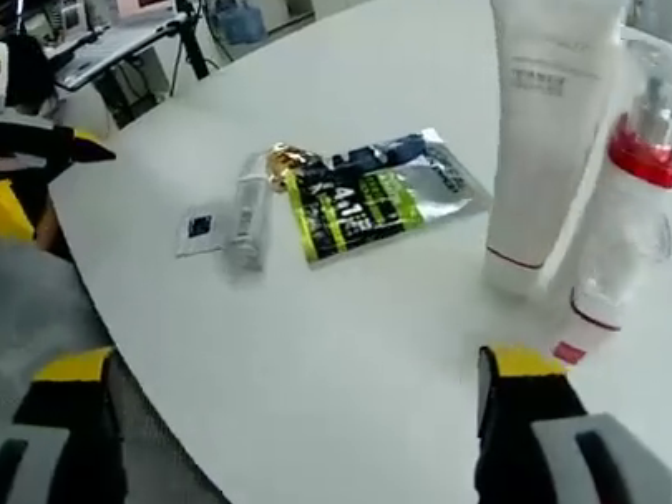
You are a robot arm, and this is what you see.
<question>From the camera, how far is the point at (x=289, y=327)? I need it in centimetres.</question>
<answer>22.6 centimetres</answer>
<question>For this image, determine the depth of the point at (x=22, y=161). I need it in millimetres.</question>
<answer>201 millimetres</answer>
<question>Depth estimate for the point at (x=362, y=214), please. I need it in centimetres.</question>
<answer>27.5 centimetres</answer>
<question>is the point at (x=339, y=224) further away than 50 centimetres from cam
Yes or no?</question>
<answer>no</answer>
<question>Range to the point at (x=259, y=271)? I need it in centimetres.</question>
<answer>25.9 centimetres</answer>
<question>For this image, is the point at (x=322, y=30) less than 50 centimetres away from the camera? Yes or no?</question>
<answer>no</answer>
